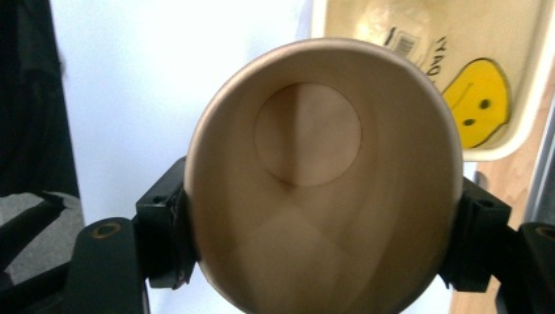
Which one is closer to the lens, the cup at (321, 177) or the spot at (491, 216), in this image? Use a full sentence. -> The nearer to the camera, of the cup at (321, 177) and the spot at (491, 216), is the spot at (491, 216).
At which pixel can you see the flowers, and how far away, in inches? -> I can't tell, because I don't see any flowers.
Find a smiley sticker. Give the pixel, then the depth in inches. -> (474, 101), 9.4 inches
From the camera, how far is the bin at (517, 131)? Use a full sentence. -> From where the picture was taken, the bin at (517, 131) is about 7.9 inches away.
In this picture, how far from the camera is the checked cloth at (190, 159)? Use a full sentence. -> I can't see the checked cloth here.
